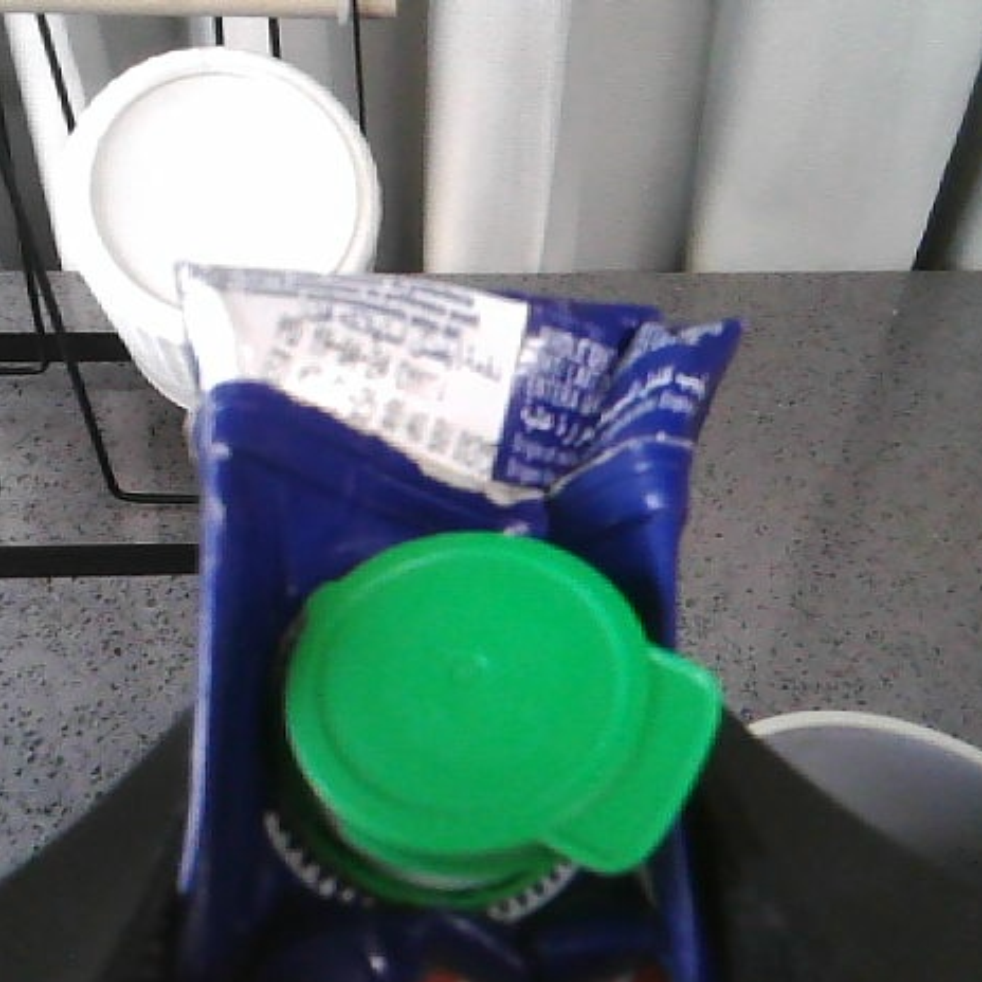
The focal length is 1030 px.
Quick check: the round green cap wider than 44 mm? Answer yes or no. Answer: No
